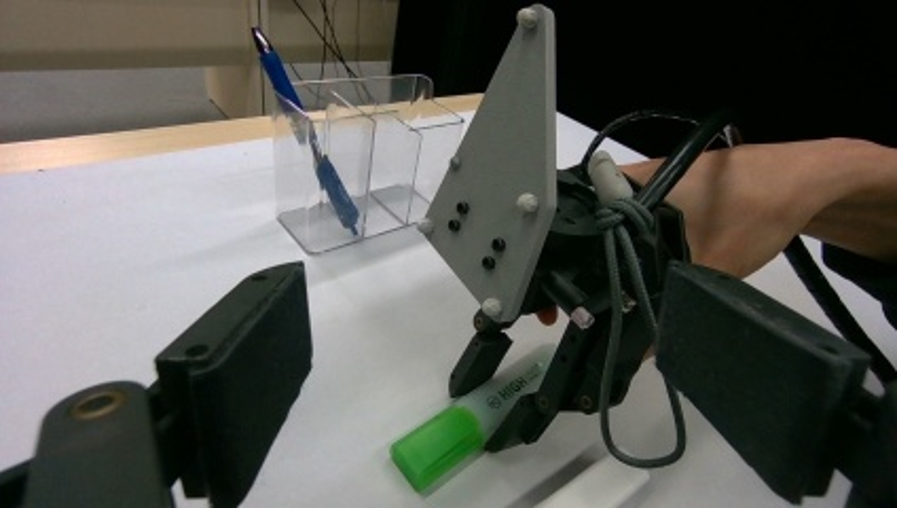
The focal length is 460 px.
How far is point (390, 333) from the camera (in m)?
0.28
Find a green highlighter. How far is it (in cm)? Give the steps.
Location: (449, 437)
Edges: (467, 394), (492, 431)
Apparent size = √((492 - 467)² + (431 - 394)²) = 45 px
Physical size ≈ 2.2 cm
Depth = focal length · physical size / apparent size = 460 · 2.2 / 45 = 22.5 cm
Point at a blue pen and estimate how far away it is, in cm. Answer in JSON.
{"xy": [348, 212], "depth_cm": 32.4}
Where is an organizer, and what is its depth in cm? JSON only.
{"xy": [383, 132], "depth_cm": 30.0}
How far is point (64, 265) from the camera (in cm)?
27.6
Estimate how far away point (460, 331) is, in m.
0.29
